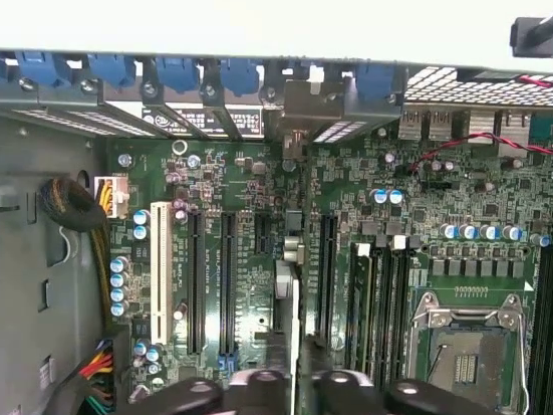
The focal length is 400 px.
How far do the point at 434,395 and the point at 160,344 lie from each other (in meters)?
0.188

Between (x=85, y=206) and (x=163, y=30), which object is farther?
(x=85, y=206)

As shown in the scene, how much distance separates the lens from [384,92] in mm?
128

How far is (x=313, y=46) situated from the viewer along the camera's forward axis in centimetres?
9.3

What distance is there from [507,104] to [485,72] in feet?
0.395

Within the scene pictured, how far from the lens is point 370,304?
248 mm

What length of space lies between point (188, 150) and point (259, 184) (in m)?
0.048

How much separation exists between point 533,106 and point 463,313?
129 millimetres

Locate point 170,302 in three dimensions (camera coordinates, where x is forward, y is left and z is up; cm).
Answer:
(24.2, 6.6, -5.9)

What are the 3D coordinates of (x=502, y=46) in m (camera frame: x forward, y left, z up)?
(0.095, -0.054, 0.038)

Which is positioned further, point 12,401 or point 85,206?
point 85,206

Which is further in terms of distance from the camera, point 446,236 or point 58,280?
point 446,236

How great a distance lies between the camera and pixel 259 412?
88mm

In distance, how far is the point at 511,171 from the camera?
0.812 feet

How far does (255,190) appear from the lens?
0.245 metres

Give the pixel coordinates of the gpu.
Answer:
(293, 289)

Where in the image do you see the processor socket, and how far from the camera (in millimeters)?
[469,344], 252 millimeters

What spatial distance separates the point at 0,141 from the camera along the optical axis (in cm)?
15.5

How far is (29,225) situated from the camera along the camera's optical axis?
176mm
